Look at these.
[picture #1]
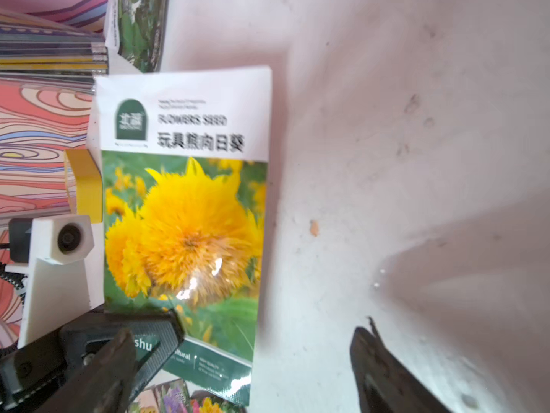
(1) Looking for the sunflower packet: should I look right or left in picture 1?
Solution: Left.
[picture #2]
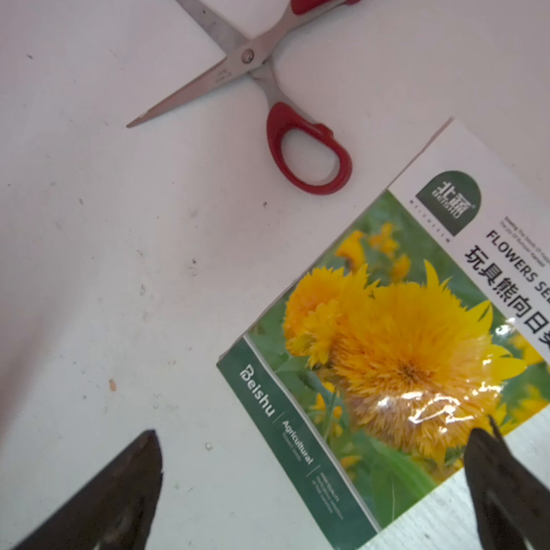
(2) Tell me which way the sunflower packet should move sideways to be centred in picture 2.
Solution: Left.
